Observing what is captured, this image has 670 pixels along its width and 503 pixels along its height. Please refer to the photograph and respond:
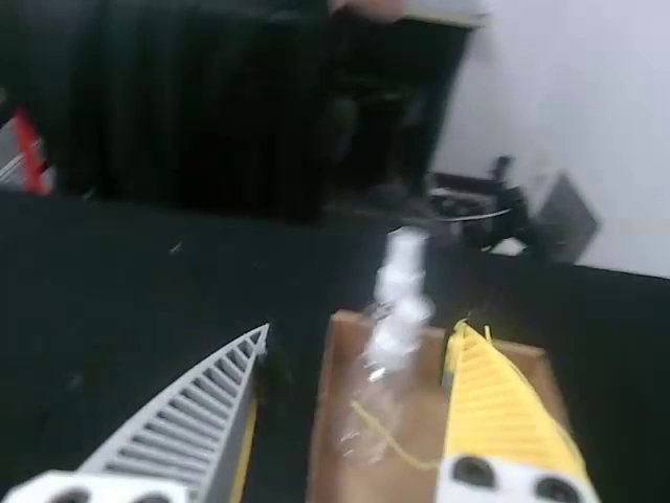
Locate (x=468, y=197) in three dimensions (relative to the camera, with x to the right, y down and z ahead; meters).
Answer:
(0.569, -0.183, 1.863)

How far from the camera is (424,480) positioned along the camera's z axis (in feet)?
1.028

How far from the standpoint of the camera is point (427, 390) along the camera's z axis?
0.362 metres

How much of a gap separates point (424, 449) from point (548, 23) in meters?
1.503

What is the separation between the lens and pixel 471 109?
5.808 ft

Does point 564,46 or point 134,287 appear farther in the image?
point 564,46

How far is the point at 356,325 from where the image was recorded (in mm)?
375

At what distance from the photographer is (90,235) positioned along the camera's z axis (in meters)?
0.447

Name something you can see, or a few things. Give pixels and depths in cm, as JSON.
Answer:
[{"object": "white wall", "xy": [586, 126], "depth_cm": 120.7}]

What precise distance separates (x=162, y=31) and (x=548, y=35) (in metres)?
1.304

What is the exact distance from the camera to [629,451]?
348 mm

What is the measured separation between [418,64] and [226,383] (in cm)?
176.9

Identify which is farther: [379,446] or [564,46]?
[564,46]

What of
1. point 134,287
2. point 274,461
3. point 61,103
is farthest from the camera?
point 61,103

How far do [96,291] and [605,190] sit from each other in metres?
1.119

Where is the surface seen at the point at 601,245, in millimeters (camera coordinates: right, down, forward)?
(653, 3, 1122)

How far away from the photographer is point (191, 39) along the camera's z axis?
584 mm

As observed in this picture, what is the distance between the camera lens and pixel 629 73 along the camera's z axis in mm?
1047
